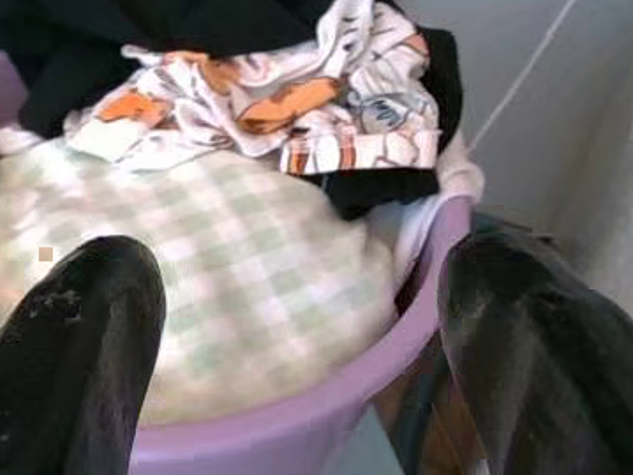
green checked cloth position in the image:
(200,288)
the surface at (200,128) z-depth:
0.387 m.
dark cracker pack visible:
Nope.
